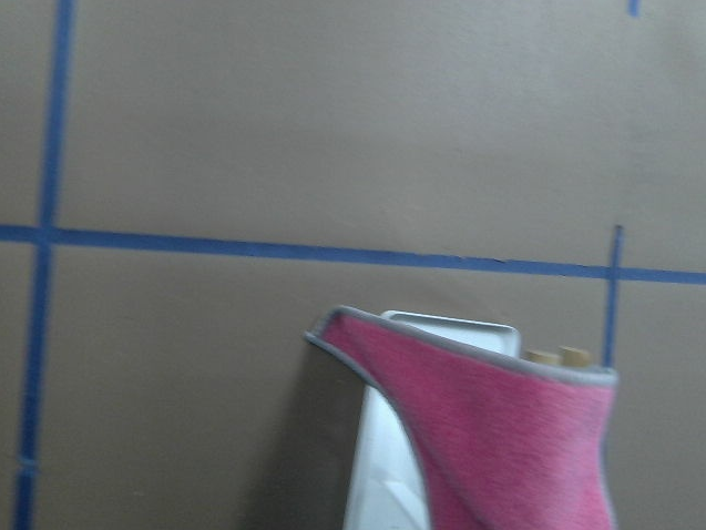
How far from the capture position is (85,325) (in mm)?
306

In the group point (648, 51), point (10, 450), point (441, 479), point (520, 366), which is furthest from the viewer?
point (648, 51)

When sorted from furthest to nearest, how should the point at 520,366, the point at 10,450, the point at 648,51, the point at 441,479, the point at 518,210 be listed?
the point at 648,51 → the point at 518,210 → the point at 10,450 → the point at 441,479 → the point at 520,366

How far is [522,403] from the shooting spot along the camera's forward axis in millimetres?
222

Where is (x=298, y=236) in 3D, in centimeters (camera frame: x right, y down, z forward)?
(-3.6, -1.9, 34.0)

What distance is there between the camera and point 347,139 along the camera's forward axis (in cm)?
34.9

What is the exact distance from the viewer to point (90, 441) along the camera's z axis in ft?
1.007

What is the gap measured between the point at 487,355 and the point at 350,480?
0.551ft

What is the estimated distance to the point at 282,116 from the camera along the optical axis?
1.104 feet

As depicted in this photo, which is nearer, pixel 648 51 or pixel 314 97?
pixel 314 97

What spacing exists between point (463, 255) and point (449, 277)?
0.020m

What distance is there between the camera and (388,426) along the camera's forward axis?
356 mm

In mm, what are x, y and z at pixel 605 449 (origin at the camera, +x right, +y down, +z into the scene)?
(200, 146, 407)

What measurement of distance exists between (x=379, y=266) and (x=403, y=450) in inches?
5.11

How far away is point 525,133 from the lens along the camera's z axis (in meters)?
0.385

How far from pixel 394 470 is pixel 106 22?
341mm

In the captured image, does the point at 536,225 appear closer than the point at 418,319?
No

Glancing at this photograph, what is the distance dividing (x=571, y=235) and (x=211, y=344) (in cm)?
27.7

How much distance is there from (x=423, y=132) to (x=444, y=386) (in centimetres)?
19.1

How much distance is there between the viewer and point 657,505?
1.389 feet

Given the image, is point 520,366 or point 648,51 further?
point 648,51

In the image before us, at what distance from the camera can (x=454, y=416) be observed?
0.241 m

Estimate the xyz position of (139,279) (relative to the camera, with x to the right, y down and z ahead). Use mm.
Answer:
(-130, 9, 314)
